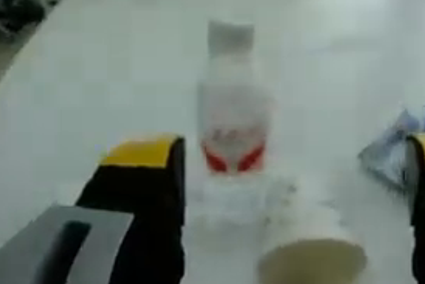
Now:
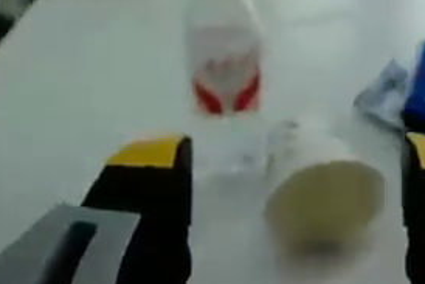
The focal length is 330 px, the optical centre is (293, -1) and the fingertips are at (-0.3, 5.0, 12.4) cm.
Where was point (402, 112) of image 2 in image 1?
[403, 172]
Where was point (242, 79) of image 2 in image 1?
[247, 147]
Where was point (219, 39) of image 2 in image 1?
[228, 105]
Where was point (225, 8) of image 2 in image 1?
[236, 75]
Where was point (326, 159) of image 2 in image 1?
[314, 235]
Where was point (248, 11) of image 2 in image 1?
[259, 77]
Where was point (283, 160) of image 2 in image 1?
[276, 225]
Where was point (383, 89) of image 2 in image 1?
[390, 141]
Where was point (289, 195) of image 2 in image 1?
[278, 260]
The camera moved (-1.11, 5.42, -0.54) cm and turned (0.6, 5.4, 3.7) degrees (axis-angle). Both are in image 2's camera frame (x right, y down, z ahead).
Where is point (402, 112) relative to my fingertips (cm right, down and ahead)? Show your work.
Match in image 1: (403, 172)
Lens distortion: too large to triangulate
Depth by eye ≈ 28.3 cm
Right of the camera ≈ 10.1 cm
Down from the camera ≈ 10.5 cm
From the fingertips = (right, down, depth) - fingertips = (10.1, 10.5, 28.3) - (-0.3, 5.0, 12.4) = (10.4, 5.5, 15.9) cm
Between the fingers? no
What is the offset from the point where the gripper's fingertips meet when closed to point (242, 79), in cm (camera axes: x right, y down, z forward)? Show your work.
Match in image 1: (247, 147)
Lens distortion: too large to triangulate
Depth by eye ≈ 21.4 cm
Right of the camera ≈ -3.4 cm
Down from the camera ≈ 5.4 cm
From the fingertips = (right, down, depth) - fingertips = (-3.4, 5.4, 21.4) - (-0.3, 5.0, 12.4) = (-3.1, 0.4, 9.0) cm
Between the fingers? no
